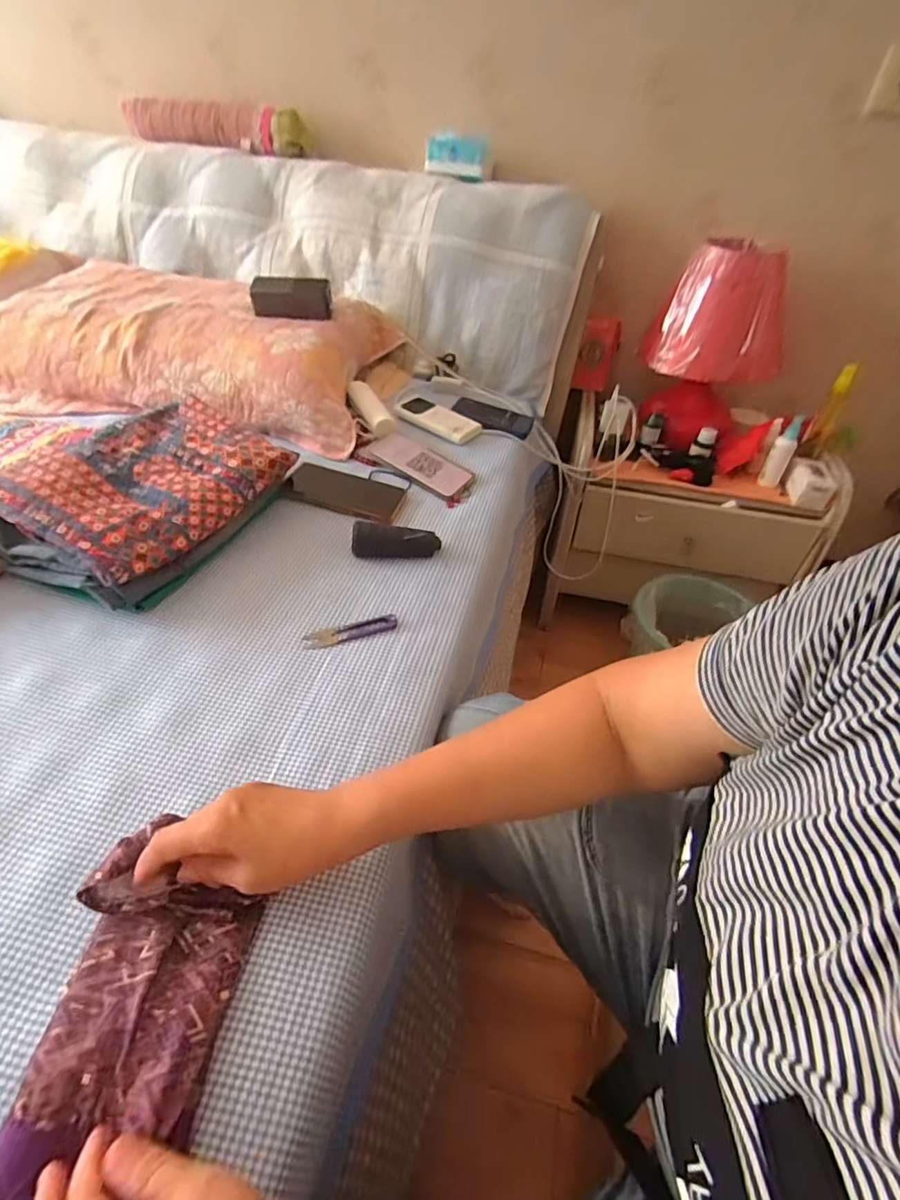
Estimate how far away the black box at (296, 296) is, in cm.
92.5
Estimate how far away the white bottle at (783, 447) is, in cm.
103.4
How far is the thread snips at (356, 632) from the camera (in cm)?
59.1
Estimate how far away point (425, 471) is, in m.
0.829
